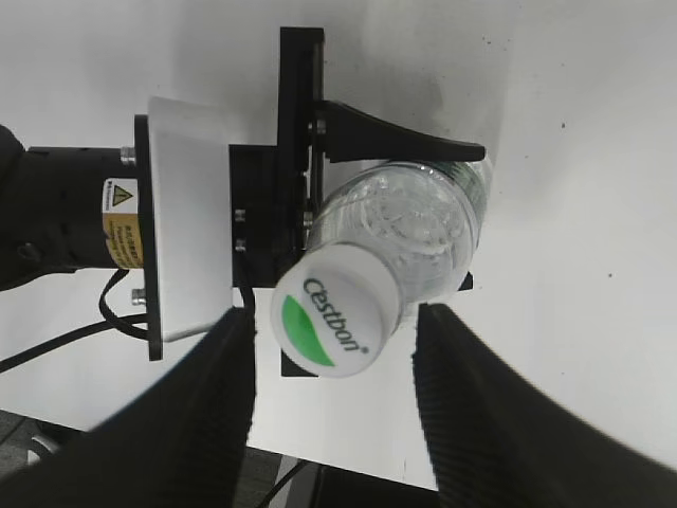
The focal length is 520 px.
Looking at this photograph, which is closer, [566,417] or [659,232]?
[566,417]

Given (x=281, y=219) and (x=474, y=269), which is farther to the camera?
(x=474, y=269)

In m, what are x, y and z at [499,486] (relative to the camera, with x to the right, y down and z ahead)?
(0.020, 0.033, 0.067)

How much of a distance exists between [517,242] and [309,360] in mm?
188

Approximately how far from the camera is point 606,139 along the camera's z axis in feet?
0.84

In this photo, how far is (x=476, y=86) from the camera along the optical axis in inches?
10.50

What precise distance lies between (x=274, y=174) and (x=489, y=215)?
13.0 cm

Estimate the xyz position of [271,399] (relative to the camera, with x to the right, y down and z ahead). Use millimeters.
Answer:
(-50, 119, 372)

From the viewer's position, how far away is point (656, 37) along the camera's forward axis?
236 mm

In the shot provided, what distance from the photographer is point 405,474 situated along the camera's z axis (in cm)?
35.6

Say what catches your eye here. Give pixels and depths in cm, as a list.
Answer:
- cap (335,309): 12.3 cm

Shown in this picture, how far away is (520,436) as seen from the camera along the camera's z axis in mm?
70

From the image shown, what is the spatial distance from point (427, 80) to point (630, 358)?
0.18 m

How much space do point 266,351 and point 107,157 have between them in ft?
0.60

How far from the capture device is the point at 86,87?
0.34 meters

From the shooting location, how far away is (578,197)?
0.27m

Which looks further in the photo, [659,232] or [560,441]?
[659,232]

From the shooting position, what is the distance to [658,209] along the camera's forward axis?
0.26m
